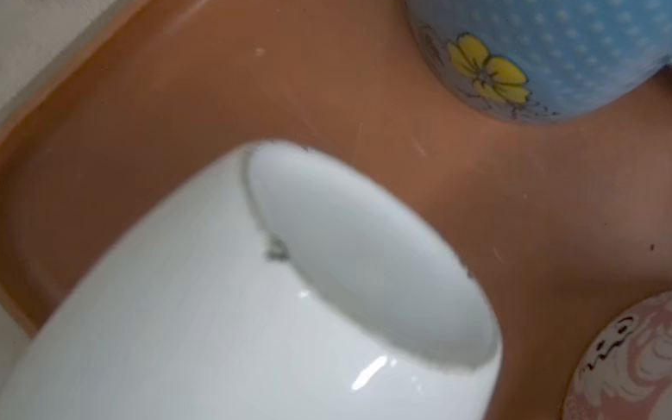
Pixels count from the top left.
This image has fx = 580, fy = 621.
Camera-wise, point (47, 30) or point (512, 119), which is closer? point (512, 119)
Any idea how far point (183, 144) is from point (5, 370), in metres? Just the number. 0.088
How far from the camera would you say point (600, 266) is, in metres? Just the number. 0.174
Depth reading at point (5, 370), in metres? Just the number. 0.200
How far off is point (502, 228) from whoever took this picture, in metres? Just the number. 0.178
